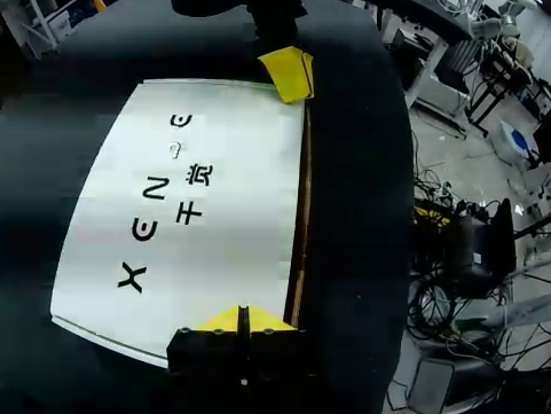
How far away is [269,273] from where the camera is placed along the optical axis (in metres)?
0.117

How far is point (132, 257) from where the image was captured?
0.363 ft

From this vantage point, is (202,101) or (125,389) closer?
(125,389)

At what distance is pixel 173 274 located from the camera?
0.110 meters

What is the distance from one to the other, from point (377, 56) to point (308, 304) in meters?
0.347

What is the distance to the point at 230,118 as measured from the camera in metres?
0.163

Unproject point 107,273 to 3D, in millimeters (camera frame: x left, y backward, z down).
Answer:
(91, -105, 36)

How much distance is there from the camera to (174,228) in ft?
0.390

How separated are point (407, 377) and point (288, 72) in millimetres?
1049

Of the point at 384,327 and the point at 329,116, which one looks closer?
the point at 384,327

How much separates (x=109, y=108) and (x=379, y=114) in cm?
29.0

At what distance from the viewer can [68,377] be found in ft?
0.321

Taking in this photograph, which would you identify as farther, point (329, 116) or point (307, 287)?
point (329, 116)

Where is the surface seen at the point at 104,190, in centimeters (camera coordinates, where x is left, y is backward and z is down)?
(10.6, -12.4, -1.2)

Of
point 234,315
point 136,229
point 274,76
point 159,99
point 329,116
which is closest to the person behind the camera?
point 234,315

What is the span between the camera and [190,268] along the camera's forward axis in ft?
0.367

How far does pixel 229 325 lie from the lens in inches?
3.31

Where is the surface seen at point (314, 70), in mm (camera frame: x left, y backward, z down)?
(-49, -247, -158)

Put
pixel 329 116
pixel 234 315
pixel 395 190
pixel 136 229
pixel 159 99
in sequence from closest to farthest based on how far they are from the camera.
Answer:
pixel 234 315
pixel 136 229
pixel 159 99
pixel 395 190
pixel 329 116

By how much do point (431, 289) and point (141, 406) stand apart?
1034 millimetres

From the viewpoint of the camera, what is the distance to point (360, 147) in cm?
20.7

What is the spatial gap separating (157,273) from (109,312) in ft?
0.122

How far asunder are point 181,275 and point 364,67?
32.0 centimetres
